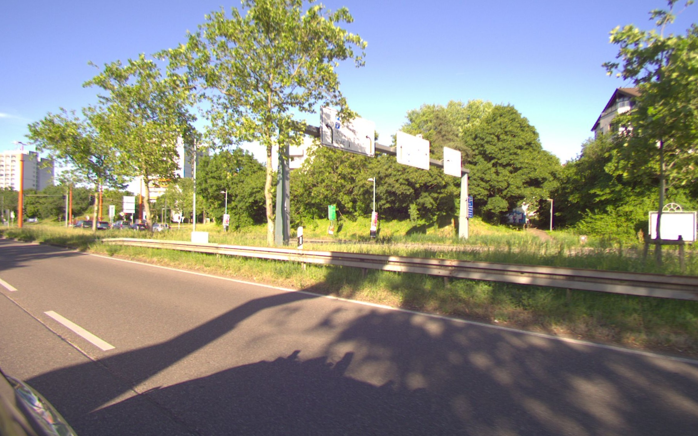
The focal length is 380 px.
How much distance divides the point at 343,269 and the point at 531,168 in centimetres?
3436

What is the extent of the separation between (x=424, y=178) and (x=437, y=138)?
9022 millimetres

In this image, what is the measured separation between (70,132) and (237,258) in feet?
80.5

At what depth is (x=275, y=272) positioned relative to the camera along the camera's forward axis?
31.4 feet

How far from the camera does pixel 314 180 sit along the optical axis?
48.1 meters

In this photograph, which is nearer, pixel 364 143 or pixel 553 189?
pixel 364 143

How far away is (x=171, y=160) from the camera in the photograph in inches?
885

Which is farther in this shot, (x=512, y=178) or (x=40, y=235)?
(x=512, y=178)

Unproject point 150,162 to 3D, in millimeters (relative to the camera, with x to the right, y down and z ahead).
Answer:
(-11418, -3101, 21967)

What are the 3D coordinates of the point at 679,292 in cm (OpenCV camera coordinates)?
(425, 94, 497)

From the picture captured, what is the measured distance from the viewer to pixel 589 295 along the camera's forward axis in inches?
230

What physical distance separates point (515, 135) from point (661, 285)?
36.9 meters

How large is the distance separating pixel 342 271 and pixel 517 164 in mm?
33759

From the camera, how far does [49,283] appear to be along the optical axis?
9.22 metres

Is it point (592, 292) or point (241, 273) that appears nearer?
point (592, 292)

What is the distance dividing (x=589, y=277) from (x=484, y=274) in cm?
156

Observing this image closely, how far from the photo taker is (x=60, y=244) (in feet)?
68.9

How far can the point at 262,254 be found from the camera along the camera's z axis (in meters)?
10.3

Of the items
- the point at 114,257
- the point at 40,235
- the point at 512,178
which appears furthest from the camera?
the point at 512,178

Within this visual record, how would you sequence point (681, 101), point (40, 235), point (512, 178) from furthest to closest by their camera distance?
point (512, 178) > point (40, 235) > point (681, 101)

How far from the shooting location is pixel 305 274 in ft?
29.7

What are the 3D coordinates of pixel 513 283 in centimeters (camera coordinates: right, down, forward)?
(272, 105, 636)

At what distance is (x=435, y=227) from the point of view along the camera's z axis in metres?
38.5
